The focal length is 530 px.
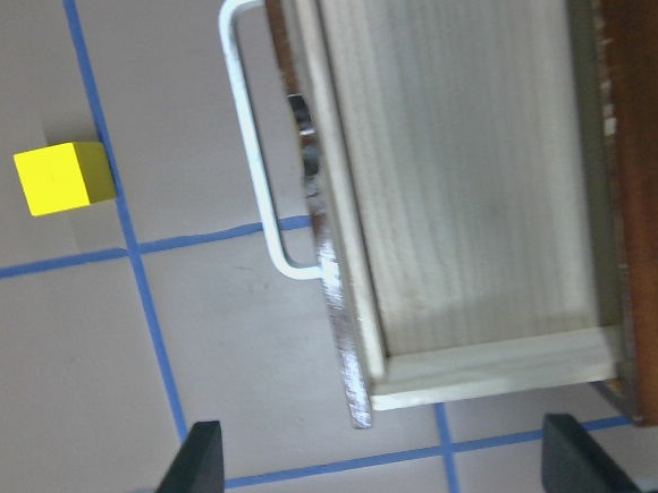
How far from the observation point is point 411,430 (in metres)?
0.489

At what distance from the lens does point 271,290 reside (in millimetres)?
469

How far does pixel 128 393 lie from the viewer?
49.2 centimetres

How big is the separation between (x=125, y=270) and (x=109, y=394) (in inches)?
4.77

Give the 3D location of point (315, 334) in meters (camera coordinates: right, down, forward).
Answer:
(-0.012, 0.080, 0.474)

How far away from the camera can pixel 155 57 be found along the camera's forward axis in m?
0.436

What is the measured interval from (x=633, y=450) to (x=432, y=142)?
37.2 centimetres

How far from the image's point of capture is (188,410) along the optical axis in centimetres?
49.3

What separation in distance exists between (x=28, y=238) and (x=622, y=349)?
46.6cm

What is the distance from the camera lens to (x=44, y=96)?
0.446m

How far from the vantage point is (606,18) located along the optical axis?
22.4 cm

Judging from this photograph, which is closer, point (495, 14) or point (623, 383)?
point (623, 383)

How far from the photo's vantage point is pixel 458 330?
349 millimetres

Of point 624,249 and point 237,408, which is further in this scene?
point 237,408

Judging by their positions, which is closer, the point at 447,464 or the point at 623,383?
the point at 623,383

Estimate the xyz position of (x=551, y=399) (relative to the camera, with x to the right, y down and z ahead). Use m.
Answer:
(0.204, 0.140, 0.479)

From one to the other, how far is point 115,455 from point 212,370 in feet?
0.427

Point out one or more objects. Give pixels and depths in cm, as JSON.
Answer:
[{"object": "white metal handle", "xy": [250, 137], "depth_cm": 44.1}, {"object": "drawer", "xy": [460, 194], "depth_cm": 33.1}]
